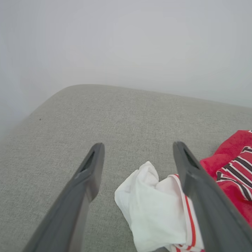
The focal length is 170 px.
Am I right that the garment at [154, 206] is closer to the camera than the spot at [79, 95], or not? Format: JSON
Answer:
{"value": true}
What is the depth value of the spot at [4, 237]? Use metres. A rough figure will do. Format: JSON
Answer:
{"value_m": 0.20}
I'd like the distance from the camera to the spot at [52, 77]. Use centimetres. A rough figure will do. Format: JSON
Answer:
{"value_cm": 67}
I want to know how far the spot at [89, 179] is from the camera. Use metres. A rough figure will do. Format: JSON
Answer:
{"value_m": 0.08}
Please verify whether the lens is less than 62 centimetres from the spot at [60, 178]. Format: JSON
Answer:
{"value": true}
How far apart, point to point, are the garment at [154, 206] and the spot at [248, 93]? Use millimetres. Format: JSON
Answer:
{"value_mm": 575}
